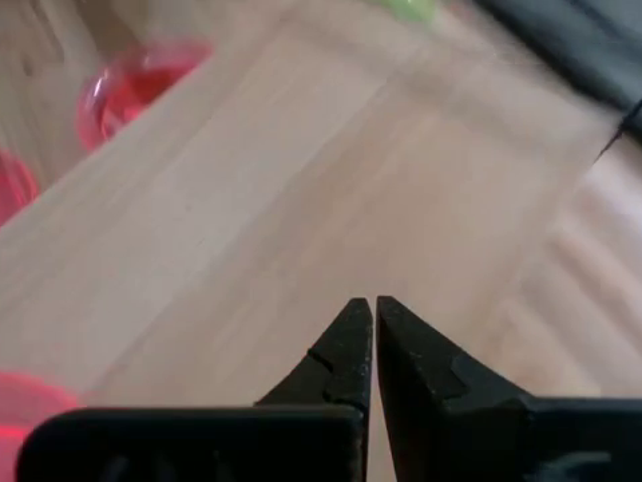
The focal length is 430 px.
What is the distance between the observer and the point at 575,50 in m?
0.44

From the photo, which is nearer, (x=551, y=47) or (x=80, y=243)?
(x=80, y=243)

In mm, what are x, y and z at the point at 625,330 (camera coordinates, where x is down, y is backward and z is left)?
(65, -311, -222)

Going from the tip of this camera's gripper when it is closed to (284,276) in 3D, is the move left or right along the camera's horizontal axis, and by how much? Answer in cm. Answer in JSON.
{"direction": "left", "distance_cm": 2.8}

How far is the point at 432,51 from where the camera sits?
0.24 m

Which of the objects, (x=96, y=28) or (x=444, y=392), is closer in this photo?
(x=444, y=392)

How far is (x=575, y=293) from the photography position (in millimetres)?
326

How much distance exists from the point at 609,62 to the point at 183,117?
44.3cm

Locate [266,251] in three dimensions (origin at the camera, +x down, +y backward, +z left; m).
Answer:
(0.004, -0.187, 0.023)

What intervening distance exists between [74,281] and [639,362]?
1.164 feet

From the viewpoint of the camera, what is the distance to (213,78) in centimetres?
23.8

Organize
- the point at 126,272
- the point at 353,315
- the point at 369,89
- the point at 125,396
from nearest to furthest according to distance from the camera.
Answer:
the point at 353,315, the point at 125,396, the point at 126,272, the point at 369,89

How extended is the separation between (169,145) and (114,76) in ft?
0.97

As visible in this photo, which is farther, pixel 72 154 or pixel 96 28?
pixel 96 28

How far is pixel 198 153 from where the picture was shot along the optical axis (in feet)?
0.70

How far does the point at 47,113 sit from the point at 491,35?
46.3 cm

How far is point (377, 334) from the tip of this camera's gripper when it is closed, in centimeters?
1.9

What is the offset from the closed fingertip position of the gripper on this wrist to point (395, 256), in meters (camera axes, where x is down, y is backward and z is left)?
(-0.012, -0.072, -0.018)

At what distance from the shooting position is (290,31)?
0.825 feet

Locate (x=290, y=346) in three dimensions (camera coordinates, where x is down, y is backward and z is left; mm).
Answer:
(40, -167, 11)

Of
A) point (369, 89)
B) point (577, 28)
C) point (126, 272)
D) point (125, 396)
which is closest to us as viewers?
point (125, 396)

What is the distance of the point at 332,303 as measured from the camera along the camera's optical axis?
0.17 meters

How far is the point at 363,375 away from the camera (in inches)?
2.61

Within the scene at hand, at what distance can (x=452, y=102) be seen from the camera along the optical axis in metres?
0.22

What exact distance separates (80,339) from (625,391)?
0.33m

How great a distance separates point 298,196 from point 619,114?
34.9 centimetres

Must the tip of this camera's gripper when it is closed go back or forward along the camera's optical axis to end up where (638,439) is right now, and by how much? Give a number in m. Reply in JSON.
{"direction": "back", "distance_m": 0.074}
